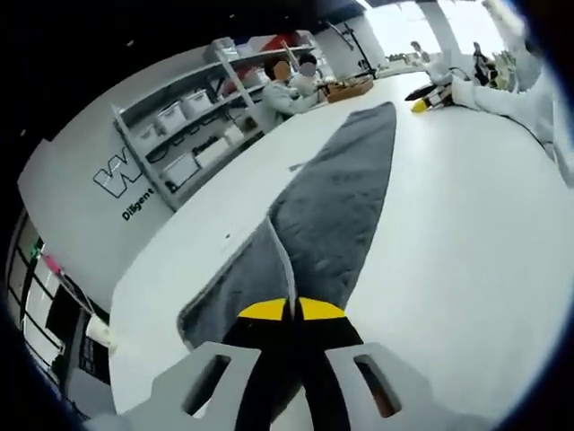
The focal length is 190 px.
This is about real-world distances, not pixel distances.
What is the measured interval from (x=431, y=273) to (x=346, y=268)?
3.20 inches

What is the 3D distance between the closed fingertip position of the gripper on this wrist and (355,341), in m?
0.062

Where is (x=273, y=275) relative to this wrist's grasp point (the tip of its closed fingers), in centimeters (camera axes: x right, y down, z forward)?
(-1.7, 1.7, 8.0)

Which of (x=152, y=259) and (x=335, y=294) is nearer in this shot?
(x=335, y=294)

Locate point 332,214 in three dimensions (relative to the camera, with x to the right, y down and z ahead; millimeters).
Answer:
(53, -1, 236)

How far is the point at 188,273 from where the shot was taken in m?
0.311

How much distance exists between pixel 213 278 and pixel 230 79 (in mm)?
3386

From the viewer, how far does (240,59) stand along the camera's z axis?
2036 millimetres

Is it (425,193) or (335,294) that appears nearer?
(335,294)

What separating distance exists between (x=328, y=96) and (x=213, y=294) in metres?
1.222

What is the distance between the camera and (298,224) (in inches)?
9.89

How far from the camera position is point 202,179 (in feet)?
7.634

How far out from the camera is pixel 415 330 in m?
0.098

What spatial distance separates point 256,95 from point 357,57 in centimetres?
362.7

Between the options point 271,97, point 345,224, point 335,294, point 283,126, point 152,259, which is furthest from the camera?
point 271,97

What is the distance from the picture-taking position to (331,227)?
0.219 metres

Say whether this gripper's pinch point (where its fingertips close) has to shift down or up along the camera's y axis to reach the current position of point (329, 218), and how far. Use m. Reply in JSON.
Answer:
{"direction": "up", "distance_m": 0.046}

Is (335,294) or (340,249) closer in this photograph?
(335,294)

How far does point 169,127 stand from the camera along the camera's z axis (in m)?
1.528

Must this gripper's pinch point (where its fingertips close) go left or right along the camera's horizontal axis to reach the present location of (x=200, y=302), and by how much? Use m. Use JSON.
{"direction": "left", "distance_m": 0.119}

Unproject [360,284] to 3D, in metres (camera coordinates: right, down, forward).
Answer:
(0.063, 0.063, 0.156)

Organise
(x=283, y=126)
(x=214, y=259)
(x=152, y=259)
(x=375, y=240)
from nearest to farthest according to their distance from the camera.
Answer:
1. (x=375, y=240)
2. (x=214, y=259)
3. (x=152, y=259)
4. (x=283, y=126)

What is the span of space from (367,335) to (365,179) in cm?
21.0

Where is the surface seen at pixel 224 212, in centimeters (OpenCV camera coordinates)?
(-16.0, -0.6, 44.3)

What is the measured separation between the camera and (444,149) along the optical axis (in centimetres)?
22.2

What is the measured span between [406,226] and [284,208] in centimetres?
18.1

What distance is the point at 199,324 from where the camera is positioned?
18.5 cm
